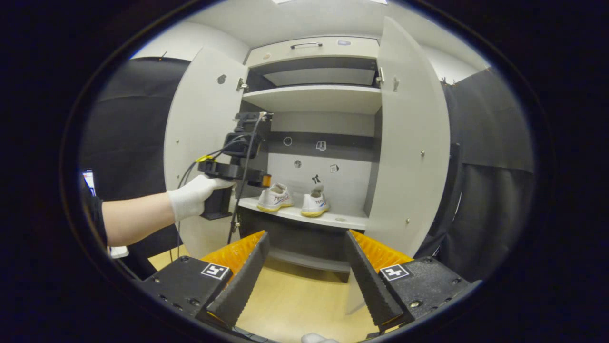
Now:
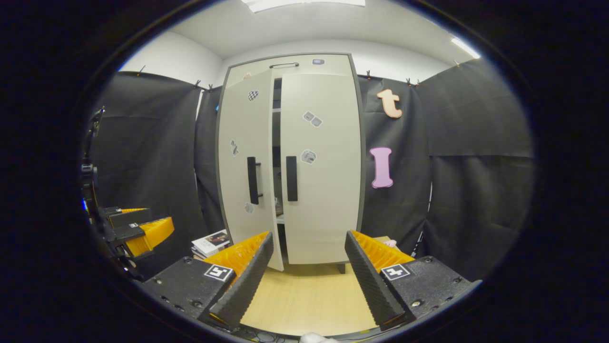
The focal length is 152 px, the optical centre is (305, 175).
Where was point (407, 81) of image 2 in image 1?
[443, 80]
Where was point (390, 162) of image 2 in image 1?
hidden
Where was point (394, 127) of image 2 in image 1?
hidden
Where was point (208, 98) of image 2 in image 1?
hidden
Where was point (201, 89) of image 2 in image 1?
hidden
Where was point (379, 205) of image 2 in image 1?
hidden
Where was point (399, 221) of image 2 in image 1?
hidden
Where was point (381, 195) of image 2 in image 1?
hidden
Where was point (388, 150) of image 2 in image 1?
hidden
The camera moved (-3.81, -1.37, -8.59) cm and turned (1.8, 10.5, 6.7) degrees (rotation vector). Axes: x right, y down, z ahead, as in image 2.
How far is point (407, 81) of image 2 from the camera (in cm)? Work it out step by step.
Match in image 1: (443, 80)
Lens distortion: too large to triangulate
Depth by eye: about 82.2 cm
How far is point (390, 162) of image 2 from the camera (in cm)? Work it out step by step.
Match in image 1: hidden, so can't triangulate
Depth by eye: about 96.5 cm
